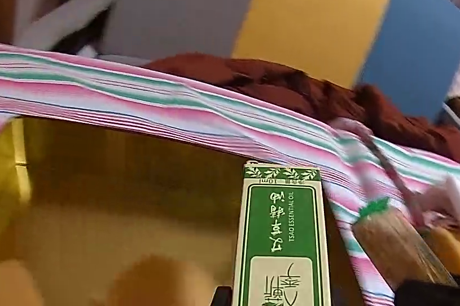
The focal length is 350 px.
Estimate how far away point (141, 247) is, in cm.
23.8
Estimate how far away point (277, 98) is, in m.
0.673
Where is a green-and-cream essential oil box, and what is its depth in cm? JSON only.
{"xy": [283, 256], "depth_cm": 11.4}
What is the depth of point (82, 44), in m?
0.835
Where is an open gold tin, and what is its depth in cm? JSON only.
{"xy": [4, 177], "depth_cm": 21.5}
